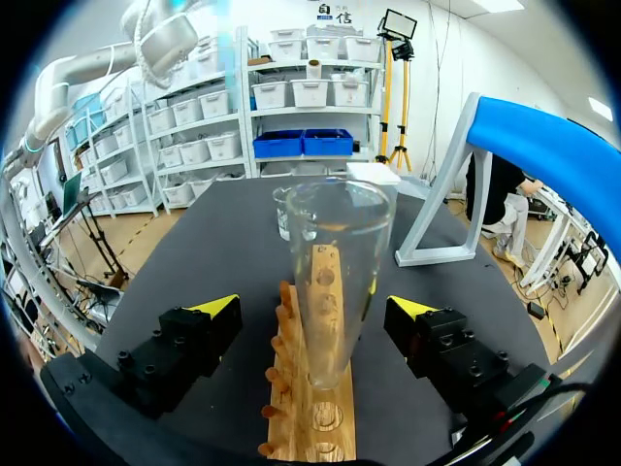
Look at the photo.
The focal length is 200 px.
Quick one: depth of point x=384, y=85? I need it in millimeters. Looks like 1264 millimeters.
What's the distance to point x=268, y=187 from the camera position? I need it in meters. Approximately 0.566 meters.
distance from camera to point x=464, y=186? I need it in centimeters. It's about 224.1 centimeters away.
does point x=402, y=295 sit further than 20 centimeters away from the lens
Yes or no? Yes.
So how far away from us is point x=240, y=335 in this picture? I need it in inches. It's roughly 8.3 inches from the lens.
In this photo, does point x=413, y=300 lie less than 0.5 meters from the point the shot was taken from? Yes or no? Yes.
